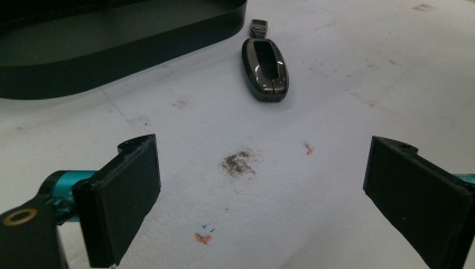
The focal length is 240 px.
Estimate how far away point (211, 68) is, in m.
0.241
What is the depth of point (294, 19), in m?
0.340
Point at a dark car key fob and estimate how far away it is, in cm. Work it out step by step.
Location: (262, 58)
Edge pixels: (244, 67), (282, 56)
Size in the image = sqrt((282 - 244)**2 + (67 - 56)**2) = 40 px
Actual size ~ 3.9 cm
Distance = focal length * actual size / size in the image = 240 * 3.9 / 40 = 23.4 cm
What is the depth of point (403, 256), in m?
0.140
